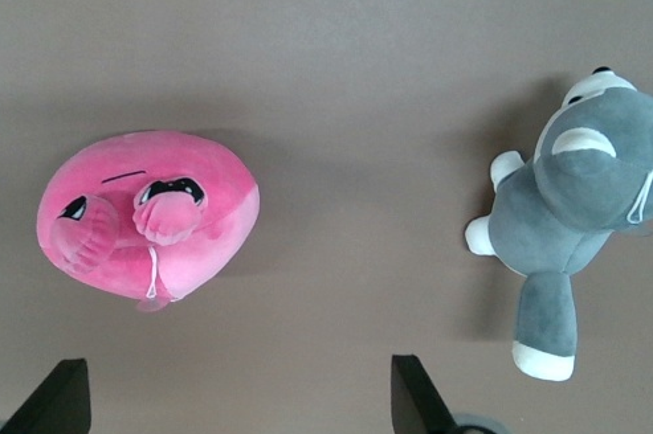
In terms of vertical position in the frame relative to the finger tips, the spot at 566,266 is further up.
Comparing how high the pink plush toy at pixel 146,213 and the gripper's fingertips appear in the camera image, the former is higher.
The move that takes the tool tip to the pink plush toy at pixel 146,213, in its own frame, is 7 cm left, 2 cm up and 18 cm forward.
